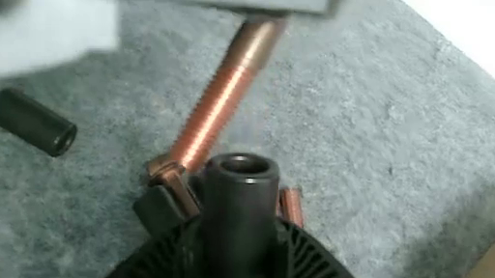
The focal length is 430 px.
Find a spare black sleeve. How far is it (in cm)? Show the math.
Position in the image: (31, 121)
Opposite edges: (21, 139), (41, 104)
Apparent size = sqrt((41 - 21)^2 + (139 - 104)^2) = 40 px
Real size: about 1.8 cm
Distance = focal length * real size / apparent size = 430 * 1.8 / 40 = 19.4 cm
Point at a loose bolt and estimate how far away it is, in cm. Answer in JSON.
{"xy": [218, 102], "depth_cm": 9.8}
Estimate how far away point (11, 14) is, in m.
0.049
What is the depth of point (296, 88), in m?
0.290
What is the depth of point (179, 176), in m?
0.205
